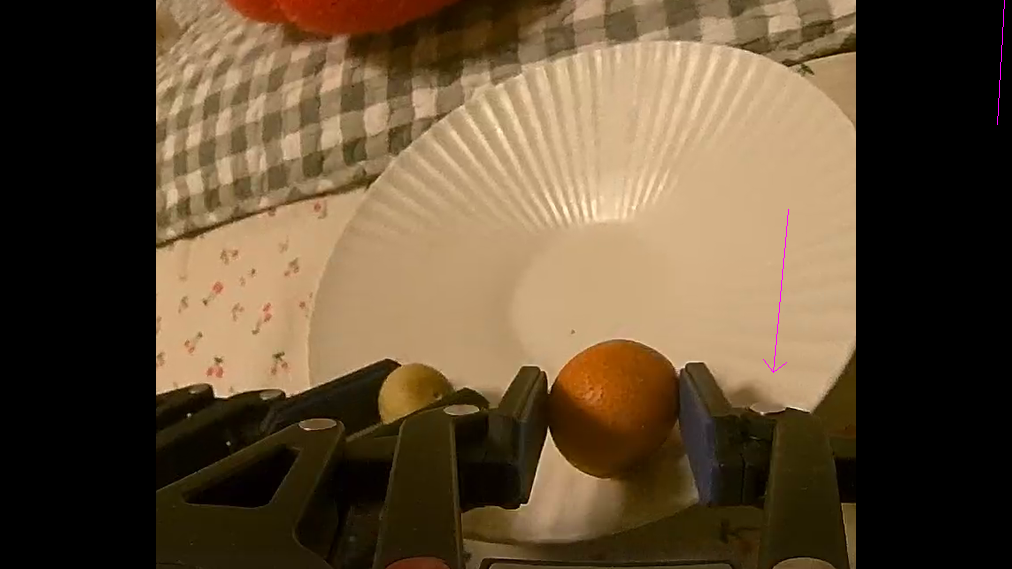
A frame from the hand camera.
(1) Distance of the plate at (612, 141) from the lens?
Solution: It's roughly 10.7 inches from the lens.
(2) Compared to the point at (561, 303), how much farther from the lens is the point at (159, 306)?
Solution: Looks like 6.0 inches.
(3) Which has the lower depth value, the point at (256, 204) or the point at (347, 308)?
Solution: The point at (347, 308), by the look of it.
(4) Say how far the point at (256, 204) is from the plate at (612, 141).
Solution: Around 9.3 inches, point to point.
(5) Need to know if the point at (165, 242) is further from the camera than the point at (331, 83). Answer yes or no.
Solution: yes
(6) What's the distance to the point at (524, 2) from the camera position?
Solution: Roughly 12.9 inches.
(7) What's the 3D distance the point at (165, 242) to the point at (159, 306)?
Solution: I'd say 2.5 inches.
